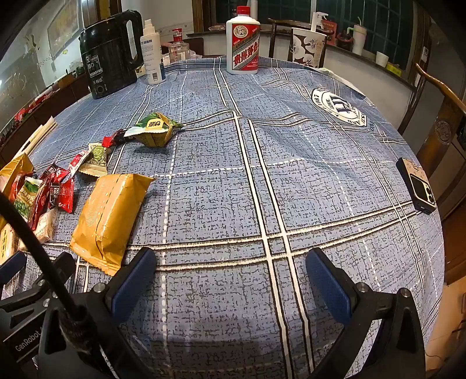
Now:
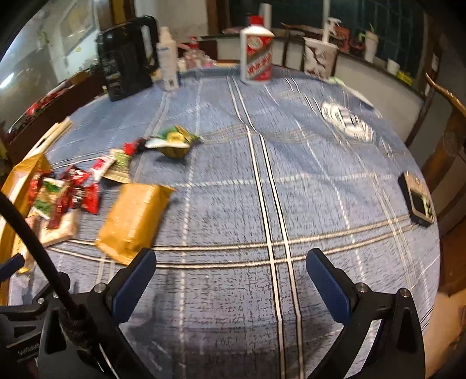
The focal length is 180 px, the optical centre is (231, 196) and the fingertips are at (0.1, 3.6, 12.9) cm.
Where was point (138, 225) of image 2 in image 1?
[109, 221]
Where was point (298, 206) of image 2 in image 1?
[295, 192]
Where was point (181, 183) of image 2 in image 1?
[161, 173]
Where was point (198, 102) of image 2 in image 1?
[182, 92]
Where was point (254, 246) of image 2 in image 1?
[246, 241]
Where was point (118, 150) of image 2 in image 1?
[96, 143]
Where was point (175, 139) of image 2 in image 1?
[154, 125]
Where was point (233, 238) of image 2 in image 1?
[221, 232]
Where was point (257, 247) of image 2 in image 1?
[249, 241]
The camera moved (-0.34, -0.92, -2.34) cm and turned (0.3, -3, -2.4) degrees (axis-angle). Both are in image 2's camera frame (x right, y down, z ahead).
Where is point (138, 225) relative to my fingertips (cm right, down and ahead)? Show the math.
Same point in image 1: (109, 221)
Lens distortion: too large to triangulate
Estimated depth ~ 12.8 cm
Right of the camera ~ -7.4 cm
Down from the camera ~ 2.2 cm
From the fingertips = (right, down, depth) - fingertips = (-7.4, 2.2, 12.8) - (0.1, 3.6, 12.9) = (-7.5, -1.4, -0.1) cm
Would closing now pinch that exact spot? no
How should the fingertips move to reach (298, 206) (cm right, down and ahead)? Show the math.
Same point in image 1: (295, 192)
Lens distortion: small
Corrected for the turn = (295, 192) rotated by (-0.3, 3, 2.4) degrees = (306, 196)
Parallax in y = 196 - 206 = -10 px
Pixels from centre = 196 - 196 = 0 px
Depth = (focal length * move down - pixels from centre * move ahead) / parallax = (180 * (-0.92) - 0 * (-2.34)) / (-10) = (-165.6 - 0) / (-10) = -165.6 / (-10) = 16.6 cm
Right of the camera ~ 6.6 cm
Down from the camera ~ 0.9 cm
From the fingertips = (right, down, depth) - fingertips = (6.6, 0.9, 16.6) - (0.1, 3.6, 12.9) = (6.5, -2.7, 3.7) cm
Would closing now pinch that exact spot? no
